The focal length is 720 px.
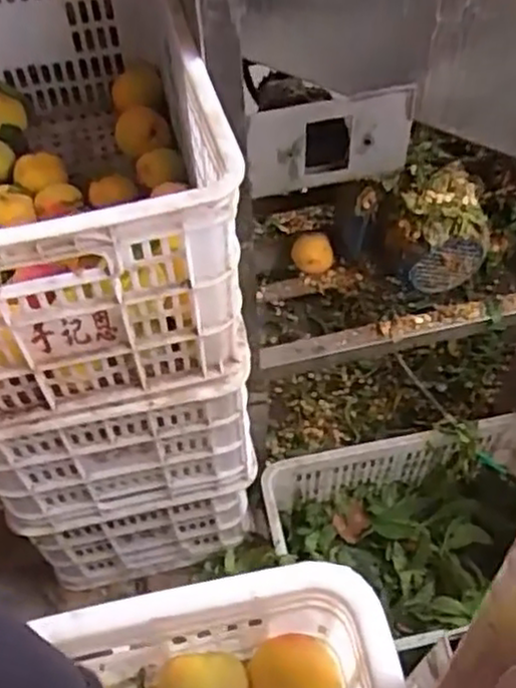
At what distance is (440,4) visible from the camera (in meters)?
0.72

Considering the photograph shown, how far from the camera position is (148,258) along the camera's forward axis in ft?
2.12

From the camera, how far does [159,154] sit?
2.971 ft

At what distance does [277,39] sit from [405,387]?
1030mm

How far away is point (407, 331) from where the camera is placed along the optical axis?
1.19 m

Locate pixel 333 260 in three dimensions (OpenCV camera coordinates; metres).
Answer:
(0.133, -0.139, 1.256)

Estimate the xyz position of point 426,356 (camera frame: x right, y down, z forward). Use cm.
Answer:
(39.7, 3.7, 167.9)

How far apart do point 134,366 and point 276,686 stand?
1.336 feet

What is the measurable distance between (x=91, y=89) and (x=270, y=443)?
83.6 cm

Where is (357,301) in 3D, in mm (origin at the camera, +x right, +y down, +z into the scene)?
(252, -98, 1804)

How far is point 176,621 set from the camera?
1.328ft

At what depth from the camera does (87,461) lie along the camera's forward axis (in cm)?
88.5

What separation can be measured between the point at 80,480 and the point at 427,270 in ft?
2.07

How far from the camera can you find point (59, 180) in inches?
35.76

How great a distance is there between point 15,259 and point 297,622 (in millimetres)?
362

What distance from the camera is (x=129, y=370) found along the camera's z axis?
2.562 ft

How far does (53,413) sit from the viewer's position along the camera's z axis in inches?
31.03

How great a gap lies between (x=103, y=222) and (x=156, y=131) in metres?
0.41
